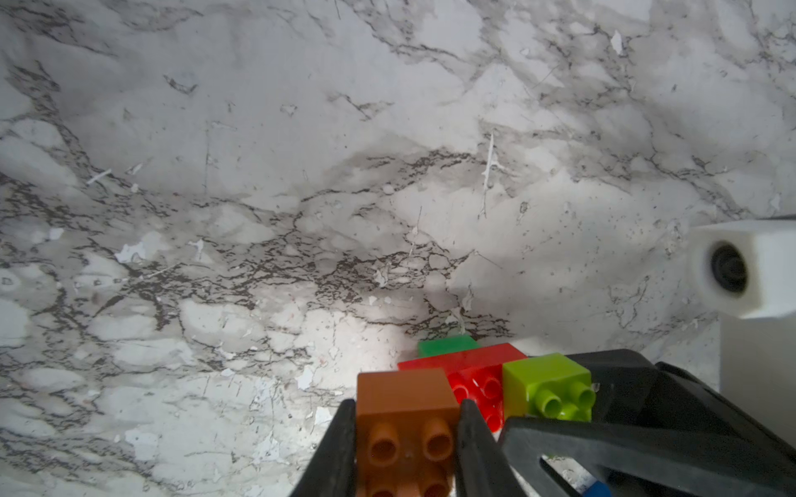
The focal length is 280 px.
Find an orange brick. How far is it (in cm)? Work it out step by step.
Pixel: (407, 406)
Endpoints: (357, 433), (455, 433)
Size in pixels = 455 - 357 = 98 px
Physical size: about 2.7 cm
Depth = focal length * physical size / size in pixels = 280 * 2.7 / 98 = 7.7 cm
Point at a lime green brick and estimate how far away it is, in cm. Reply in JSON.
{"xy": [545, 382], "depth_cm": 11.4}
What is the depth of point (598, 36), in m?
0.177
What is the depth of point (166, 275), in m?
0.142
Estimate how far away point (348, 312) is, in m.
0.160
